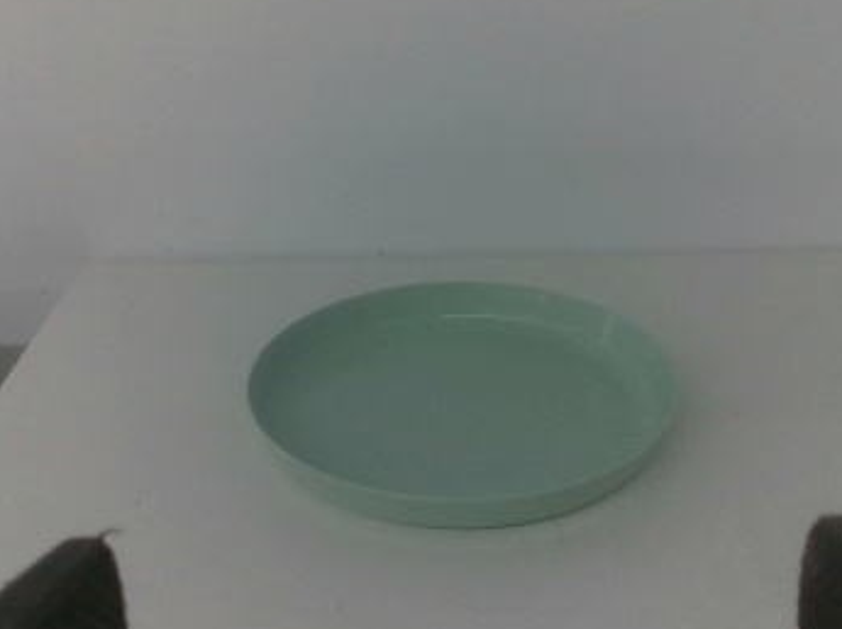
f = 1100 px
Input: how far do the fingers have to go forward to get to the mint bowl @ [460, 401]
Reply in plain English.
Output: Moving straight along its axis, the tool tip reaches the level of the mint bowl after 336 millimetres.
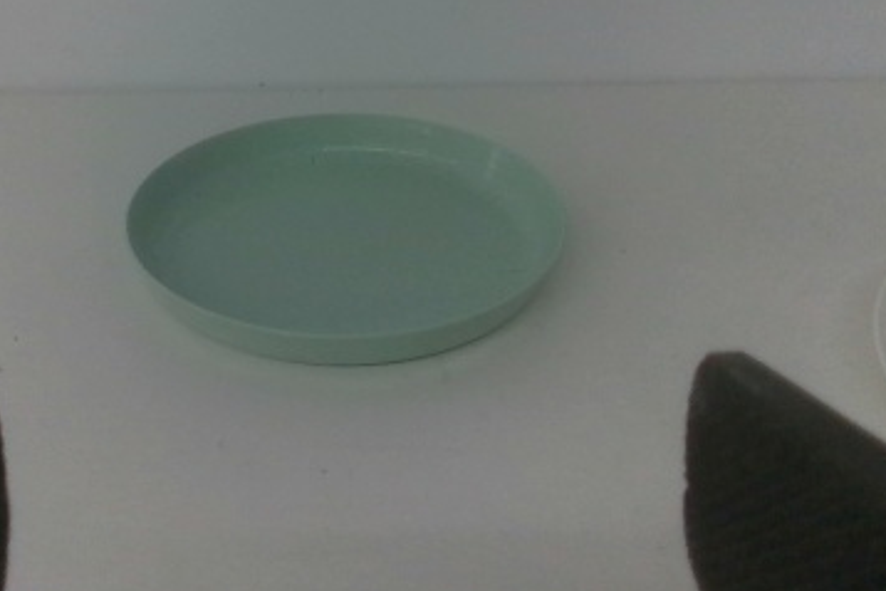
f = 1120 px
Input: how far do the fingers have to go forward to get to the mint green dish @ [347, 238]
Reply in plain English.
Output: Moving straight along its axis, the tool tip reaches the level of the mint green dish after 333 millimetres.
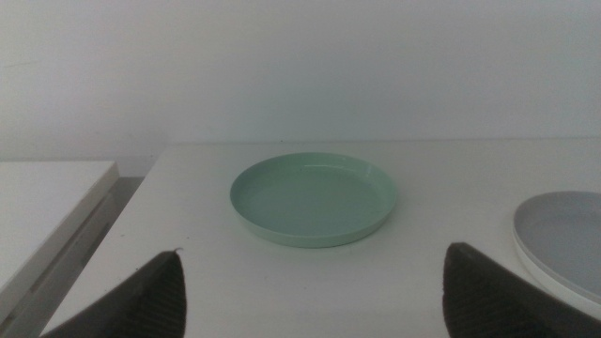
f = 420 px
Input: how far do the fingers have to go forward to get to the white bowl @ [550, 275]
Reply in plain English.
Output: Moving straight along its axis, the tool tip reaches the level of the white bowl @ [550, 275] after 182 millimetres.
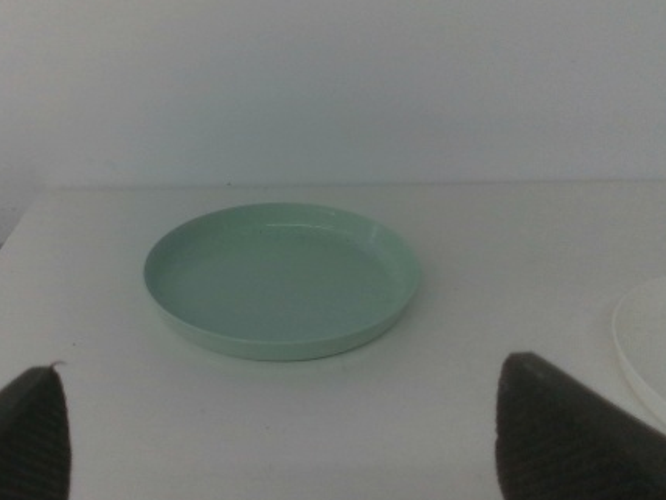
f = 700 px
Input: how far do the fingers have to go forward to get to the green bowl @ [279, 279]
Reply in plain English.
Output: Moving straight along its axis, the tool tip reaches the level of the green bowl after 337 millimetres.
